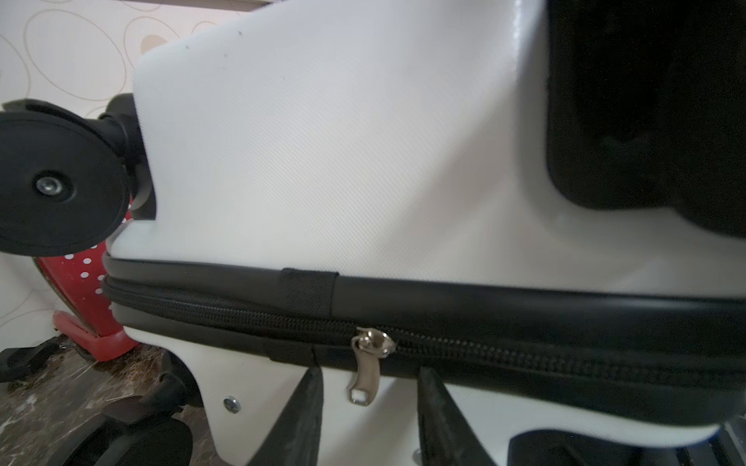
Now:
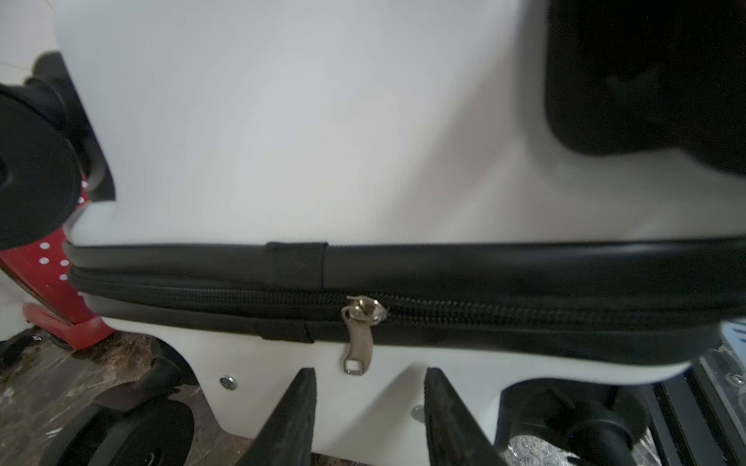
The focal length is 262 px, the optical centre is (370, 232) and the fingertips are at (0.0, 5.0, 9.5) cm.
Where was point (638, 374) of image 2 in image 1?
[657, 435]
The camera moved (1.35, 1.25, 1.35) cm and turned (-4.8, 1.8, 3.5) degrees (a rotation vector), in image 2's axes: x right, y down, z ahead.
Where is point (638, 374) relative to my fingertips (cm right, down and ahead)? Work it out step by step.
In image 1: (657, 435)
Lens distortion: small, but non-square pixels can throw off triangulation
Estimated depth ~ 8.0 cm
Right of the camera ~ 8.3 cm
Down from the camera ~ 4.1 cm
Offset = (right, down, depth) - fingertips = (8.3, 4.1, 8.0) - (0.0, 5.0, 9.5) = (8.3, -0.9, -1.5) cm
If I closed now, would that point be between the fingertips? no
